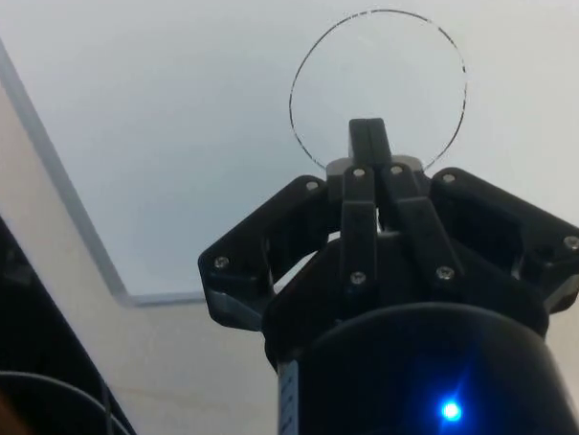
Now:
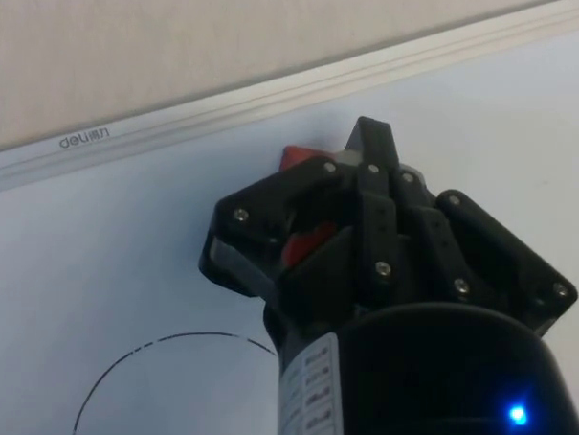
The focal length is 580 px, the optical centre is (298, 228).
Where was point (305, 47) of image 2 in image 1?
out of view
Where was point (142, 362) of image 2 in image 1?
[354, 31]
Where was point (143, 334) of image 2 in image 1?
[361, 5]
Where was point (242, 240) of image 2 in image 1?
moved
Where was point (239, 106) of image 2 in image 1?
out of view
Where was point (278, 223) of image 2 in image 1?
moved
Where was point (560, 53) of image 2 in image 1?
out of view
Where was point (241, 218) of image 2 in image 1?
moved
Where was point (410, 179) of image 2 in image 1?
moved
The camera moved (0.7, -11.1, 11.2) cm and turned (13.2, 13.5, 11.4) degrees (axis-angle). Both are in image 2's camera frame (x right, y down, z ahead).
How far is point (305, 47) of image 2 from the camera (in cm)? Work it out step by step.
Match in image 1: out of view, so can't triangulate
Depth ≈ 26.6 cm
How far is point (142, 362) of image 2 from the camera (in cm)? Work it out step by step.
Match in image 1: (354, 31)
Lens distortion: small
With the camera's turn undone = (354, 31) rotated by (-13.2, -13.5, -11.4) degrees = (192, 176)
Shift in y = 176 - 362 = -186 px
Pixels from centre = 176 - 228 = -52 px
Depth = (focal length × move down - pixels from centre × move ahead) / shift = (580 × (-11.1) - (-52) × 11.2) / (-186) = (-6438 - (-582.4)) / (-186) = -5855.6 / (-186) = 31.5 cm
